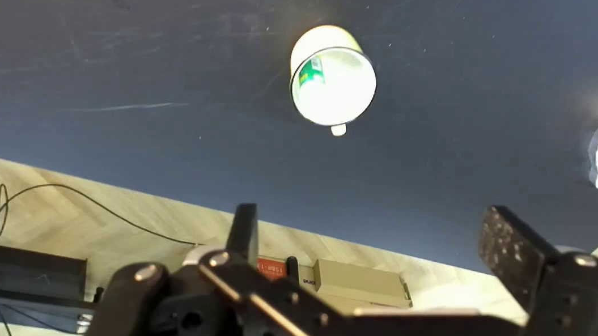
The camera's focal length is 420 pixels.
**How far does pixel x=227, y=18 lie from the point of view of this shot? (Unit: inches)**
19.2 in

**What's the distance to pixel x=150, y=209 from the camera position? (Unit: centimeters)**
163.2 cm

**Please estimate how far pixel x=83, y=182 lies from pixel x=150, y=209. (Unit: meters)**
0.262 m

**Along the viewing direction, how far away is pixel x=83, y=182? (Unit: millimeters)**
1526 mm

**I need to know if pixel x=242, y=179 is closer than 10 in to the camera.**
Nope

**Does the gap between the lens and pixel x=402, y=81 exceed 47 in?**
Nope

